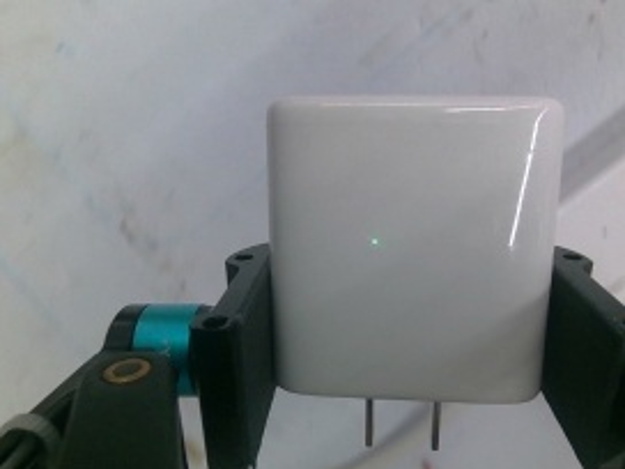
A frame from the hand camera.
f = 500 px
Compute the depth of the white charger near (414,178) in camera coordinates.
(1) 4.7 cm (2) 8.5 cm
(2) 8.5 cm

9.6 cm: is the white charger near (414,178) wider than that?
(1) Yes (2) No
(2) No

